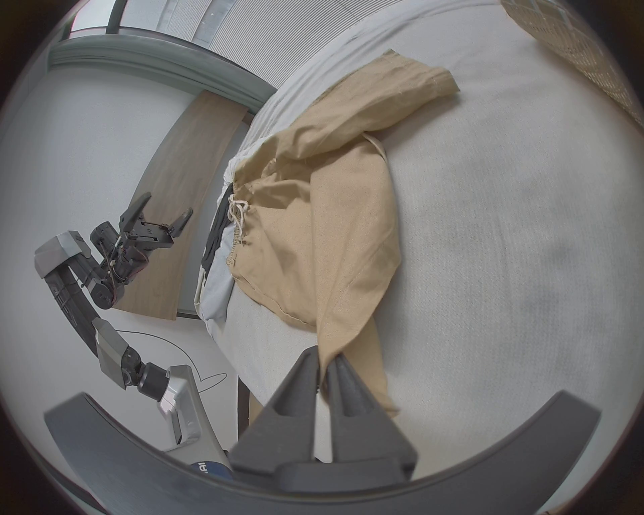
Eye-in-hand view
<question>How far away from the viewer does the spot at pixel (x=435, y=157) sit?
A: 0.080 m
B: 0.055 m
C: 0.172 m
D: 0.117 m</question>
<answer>D</answer>
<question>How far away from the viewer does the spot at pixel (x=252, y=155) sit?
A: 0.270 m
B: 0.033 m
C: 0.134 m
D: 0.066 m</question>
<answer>A</answer>
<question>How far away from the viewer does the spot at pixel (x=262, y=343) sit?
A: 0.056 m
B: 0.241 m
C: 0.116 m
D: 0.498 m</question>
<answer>B</answer>
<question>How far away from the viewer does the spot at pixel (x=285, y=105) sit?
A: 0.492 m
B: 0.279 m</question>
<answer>A</answer>
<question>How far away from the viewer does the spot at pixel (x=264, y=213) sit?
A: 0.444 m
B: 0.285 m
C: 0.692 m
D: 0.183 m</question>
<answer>B</answer>
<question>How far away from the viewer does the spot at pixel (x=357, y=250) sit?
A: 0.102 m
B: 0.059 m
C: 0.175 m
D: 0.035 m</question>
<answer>A</answer>
